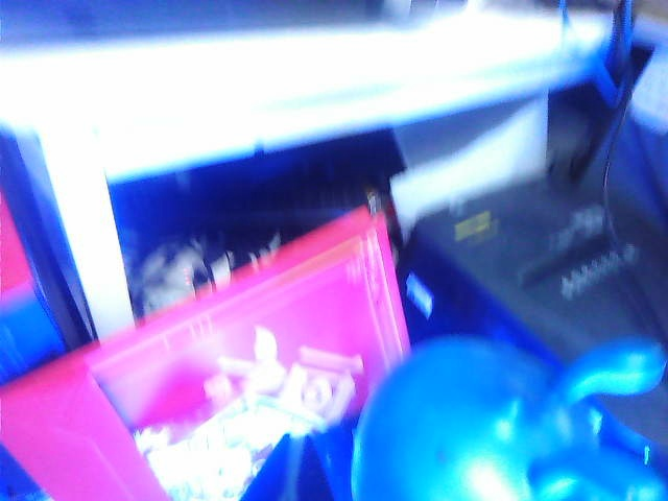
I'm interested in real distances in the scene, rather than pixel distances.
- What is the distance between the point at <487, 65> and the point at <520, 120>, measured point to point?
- 18.4 centimetres
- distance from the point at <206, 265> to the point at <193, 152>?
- 28.3 centimetres
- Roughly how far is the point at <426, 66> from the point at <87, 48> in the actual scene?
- 32.3 centimetres
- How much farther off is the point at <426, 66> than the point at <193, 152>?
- 9.5 centimetres
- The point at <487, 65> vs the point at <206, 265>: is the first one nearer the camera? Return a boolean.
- true
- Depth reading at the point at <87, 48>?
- 32.6 centimetres
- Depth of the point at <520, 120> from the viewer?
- 72.3 centimetres
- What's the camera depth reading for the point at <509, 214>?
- 69.7 centimetres
